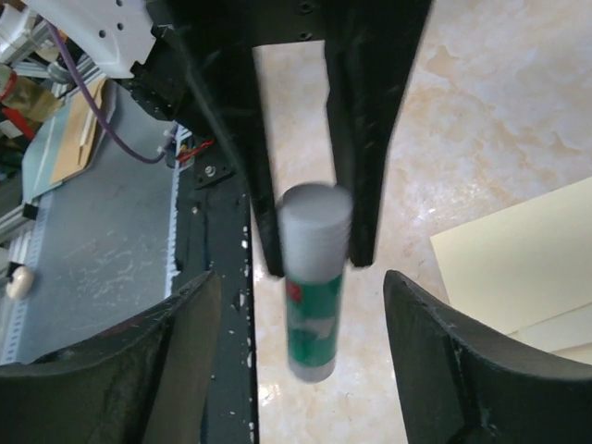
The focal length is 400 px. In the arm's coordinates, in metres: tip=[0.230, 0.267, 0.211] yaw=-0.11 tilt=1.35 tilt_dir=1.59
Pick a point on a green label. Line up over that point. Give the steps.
Green label: at (311, 298)
Spot straight below the gripper: (433, 348)
Error right in the picture ≈ 0.016 m (measured in the arm's xy plane; from this camera angle, the point appears left of the landing spot)
Error up in the picture ≈ -0.013 m (measured in the arm's xy plane; from this camera angle, the point appears above the landing spot)
Picture right, in the arm's axes = (cos(yaw), sin(yaw)) = (cos(-0.11), sin(-0.11)) = (0.994, -0.110)
Picture up, in the arm's axes = (-sin(yaw), cos(yaw)) = (0.110, 0.994)
Move = error right × picture right + error up × picture up = 0.016 × (0.994, -0.110) + (-0.013) × (0.110, 0.994) = (0.014, -0.015) m
Target = tip + move = (0.230, 0.267) + (0.014, -0.015) = (0.244, 0.252) m
Distance to move = √(0.014² + (-0.015)²) = 0.021 m
Lined up already (within 0.02 m)? 0.021 ≥ 0.02, so no
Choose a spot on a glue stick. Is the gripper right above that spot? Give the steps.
Glue stick: at (314, 215)
Spot straight below the gripper: (433, 348)
Error right in the picture ≈ 0.029 m (measured in the arm's xy plane; from this camera angle, the point appears left of the landing spot)
Error up in the picture ≈ 0.001 m
Picture right, in the arm's axes = (cos(yaw), sin(yaw)) = (cos(-0.11), sin(-0.11)) = (0.994, -0.110)
Picture up, in the arm's axes = (-sin(yaw), cos(yaw)) = (0.110, 0.994)
Move = error right × picture right + error up × picture up = 0.029 × (0.994, -0.110) + 0.001 × (0.110, 0.994) = (0.029, -0.002) m
Target = tip + move = (0.230, 0.267) + (0.029, -0.002) = (0.259, 0.265) m
Distance to move = √(0.029² + (-0.002)²) = 0.029 m
Lined up (within 0.02 m)? 0.029 ≥ 0.02, so no
